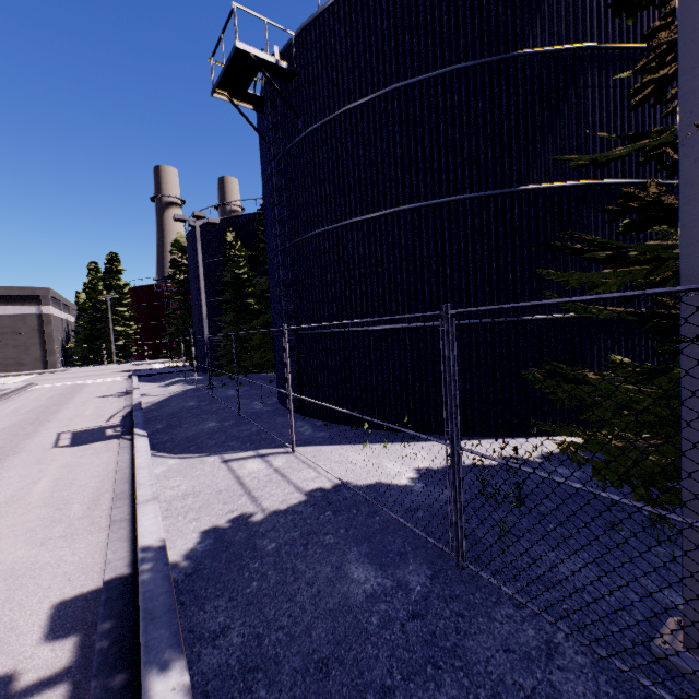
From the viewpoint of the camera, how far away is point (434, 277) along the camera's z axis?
907 centimetres

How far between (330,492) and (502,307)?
182 inches

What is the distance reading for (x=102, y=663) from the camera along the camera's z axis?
10.8 ft

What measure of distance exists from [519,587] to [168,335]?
42392 mm

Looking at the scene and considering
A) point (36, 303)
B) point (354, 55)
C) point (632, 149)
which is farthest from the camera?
point (36, 303)

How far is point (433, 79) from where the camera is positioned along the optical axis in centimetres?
873

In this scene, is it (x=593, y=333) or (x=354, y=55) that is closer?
(x=593, y=333)

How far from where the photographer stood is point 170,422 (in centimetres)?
1388

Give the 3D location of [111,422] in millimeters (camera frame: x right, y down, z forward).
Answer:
(-9431, 2883, 13875)

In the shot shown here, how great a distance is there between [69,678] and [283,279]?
33.8 feet

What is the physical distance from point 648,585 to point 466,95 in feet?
32.6

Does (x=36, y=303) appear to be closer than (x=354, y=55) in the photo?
No

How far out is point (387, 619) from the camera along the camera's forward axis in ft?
11.7

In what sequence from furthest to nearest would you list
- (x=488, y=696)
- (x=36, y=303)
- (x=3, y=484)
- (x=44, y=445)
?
(x=36, y=303) → (x=44, y=445) → (x=3, y=484) → (x=488, y=696)

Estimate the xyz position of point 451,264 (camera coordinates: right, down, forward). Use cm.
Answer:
(260, -215, 889)

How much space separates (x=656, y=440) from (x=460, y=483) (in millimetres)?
2363

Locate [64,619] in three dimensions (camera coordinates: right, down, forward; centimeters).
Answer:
(-321, 305, 394)

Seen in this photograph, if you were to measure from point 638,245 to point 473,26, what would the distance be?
8.05 m

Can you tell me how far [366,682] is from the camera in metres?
3.04

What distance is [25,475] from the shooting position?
8.54 meters

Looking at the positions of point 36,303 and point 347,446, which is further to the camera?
point 36,303

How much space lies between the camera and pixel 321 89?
10.4 meters

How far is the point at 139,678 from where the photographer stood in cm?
312
